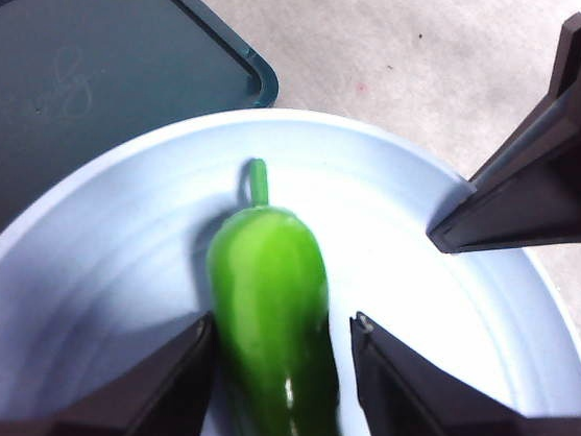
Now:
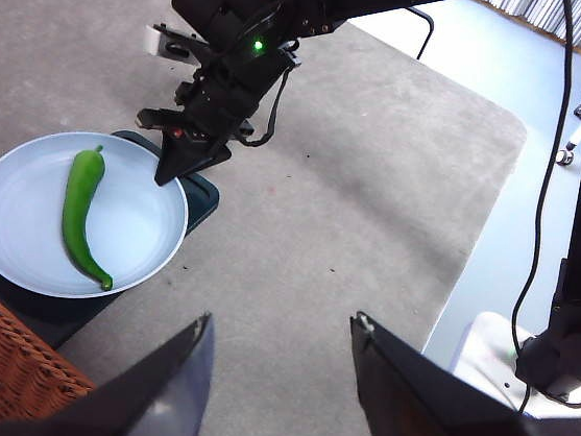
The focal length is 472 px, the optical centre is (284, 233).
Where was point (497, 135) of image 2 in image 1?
out of view
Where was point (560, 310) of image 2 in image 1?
out of view
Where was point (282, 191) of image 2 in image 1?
[376, 93]
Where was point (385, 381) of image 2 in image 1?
on the gripper
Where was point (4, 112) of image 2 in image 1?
out of view
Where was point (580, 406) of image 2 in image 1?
out of view
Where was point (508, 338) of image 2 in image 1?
out of view
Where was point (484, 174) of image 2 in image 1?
out of view
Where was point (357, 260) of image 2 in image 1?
hidden
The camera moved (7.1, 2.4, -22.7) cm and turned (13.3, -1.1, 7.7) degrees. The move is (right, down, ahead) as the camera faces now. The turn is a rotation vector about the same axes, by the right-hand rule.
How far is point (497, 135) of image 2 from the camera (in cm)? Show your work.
In image 1: out of view, so can't triangulate
Depth ≈ 78.7 cm
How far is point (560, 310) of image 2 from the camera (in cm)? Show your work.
In image 1: out of view, so can't triangulate
Depth ≈ 43.7 cm
